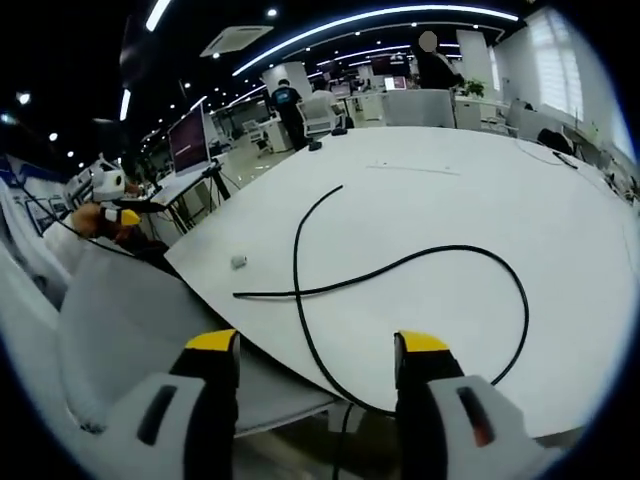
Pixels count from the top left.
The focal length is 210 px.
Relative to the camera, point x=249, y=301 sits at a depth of 0.3 m.
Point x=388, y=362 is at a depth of 0.2 m.
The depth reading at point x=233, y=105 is 4.6 m.
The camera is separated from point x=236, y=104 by 4.6 m.
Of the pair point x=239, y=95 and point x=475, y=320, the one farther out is point x=239, y=95.
